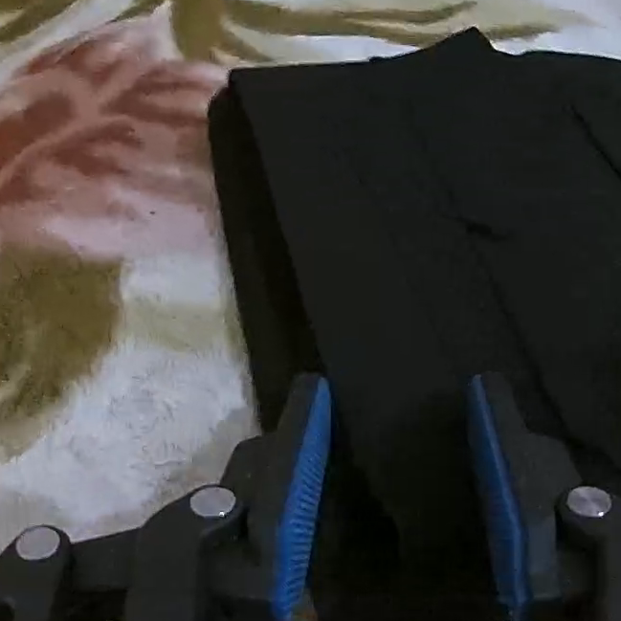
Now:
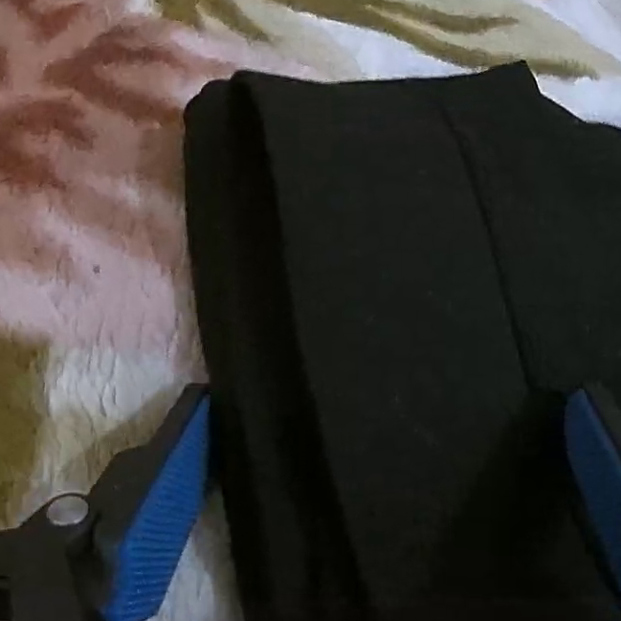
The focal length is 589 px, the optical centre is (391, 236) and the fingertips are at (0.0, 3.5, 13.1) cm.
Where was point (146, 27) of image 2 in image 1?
[174, 67]
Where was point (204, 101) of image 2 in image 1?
[215, 102]
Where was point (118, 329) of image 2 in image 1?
[169, 245]
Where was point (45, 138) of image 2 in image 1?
[109, 146]
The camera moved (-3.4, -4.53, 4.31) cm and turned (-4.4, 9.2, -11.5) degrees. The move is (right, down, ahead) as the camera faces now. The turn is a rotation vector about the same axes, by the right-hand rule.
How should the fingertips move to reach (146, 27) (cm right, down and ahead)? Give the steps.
Match in image 1: (174, 67)
Lens distortion: significant, but it mostly cancels in the depth
Corrected for the turn = (174, 67) rotated by (4.4, -9.2, 11.5) degrees = (99, -52)
Disparity in y = -52 - 27 = -79 px
Pixels from centre = -52 - 236 = -288 px
Depth = (focal length * move down - pixels from centre * move ahead) / disparity = (589 * (-4.53) - (-288) * 4.31) / (-79) = (-2668.17 - (-1241.28)) / (-79) = -1426.89 / (-79) = 18.1 cm
Right of the camera ~ -8.4 cm
Down from the camera ~ -7.2 cm
Offset = (right, down, depth) - fingertips = (-8.4, -7.2, 18.1) - (0.0, 3.5, 13.1) = (-8.4, -10.7, 5.0) cm
Would closing now pinch that exact spot? no
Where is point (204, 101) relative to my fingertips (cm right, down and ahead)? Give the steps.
Match in image 1: (215, 102)
Lens distortion: significant, but it mostly cancels in the depth
Corrected for the turn = (215, 102) rotated by (4.4, -9.2, 11.5) degrees = (139, -2)
Disparity in y = -2 - 101 = -103 px
Pixels from centre = -2 - 236 = -238 px
Depth = (focal length * move down - pixels from centre * move ahead) / disparity = (589 * (-4.53) - (-238) * 4.31) / (-103) = (-2668.17 - (-1025.78)) / (-103) = -1642.39 / (-103) = 15.9 cm
Right of the camera ~ -5.3 cm
Down from the camera ~ -3.8 cm
Offset = (right, down, depth) - fingertips = (-5.3, -3.8, 15.9) - (0.0, 3.5, 13.1) = (-5.3, -7.3, 2.8) cm
Would closing now pinch that exact spot? no
